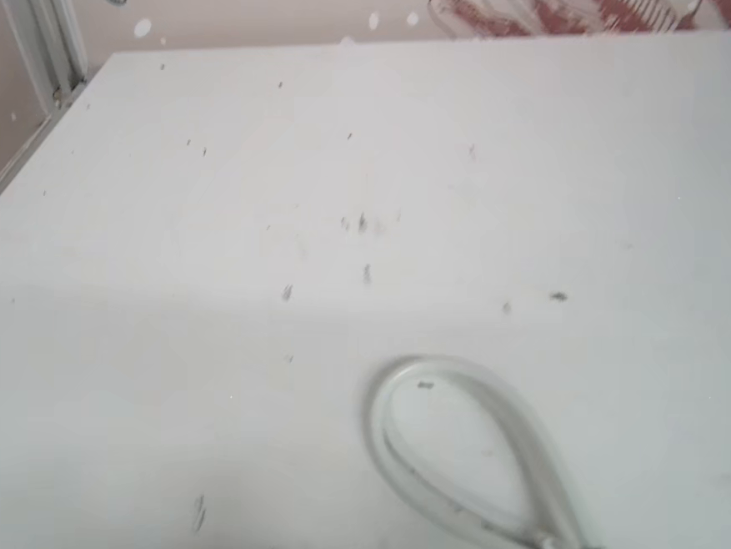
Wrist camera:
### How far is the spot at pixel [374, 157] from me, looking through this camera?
about 13.9 in

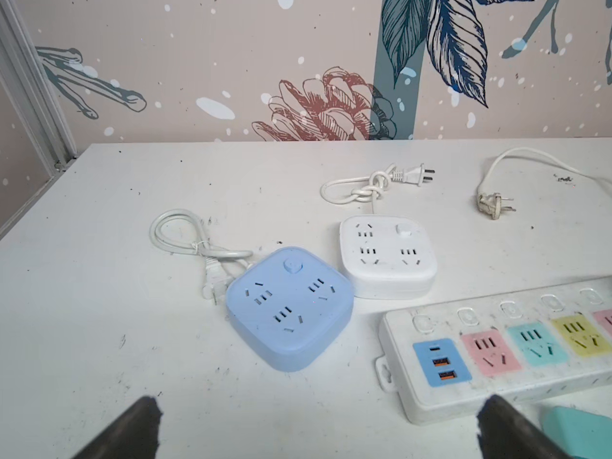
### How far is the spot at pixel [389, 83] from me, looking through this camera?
about 22.5 in

